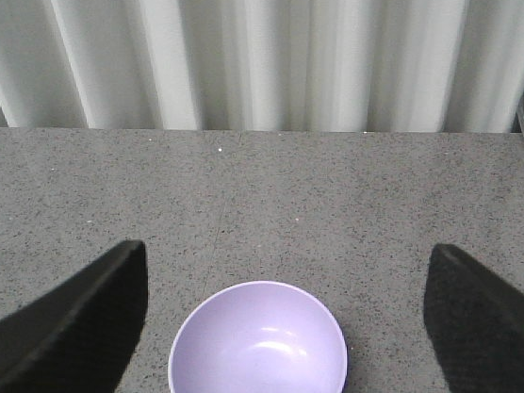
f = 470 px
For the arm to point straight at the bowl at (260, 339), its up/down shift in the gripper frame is 22.3 centimetres down.
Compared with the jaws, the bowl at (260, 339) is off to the left.
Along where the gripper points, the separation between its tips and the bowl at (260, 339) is 22.6 centimetres.
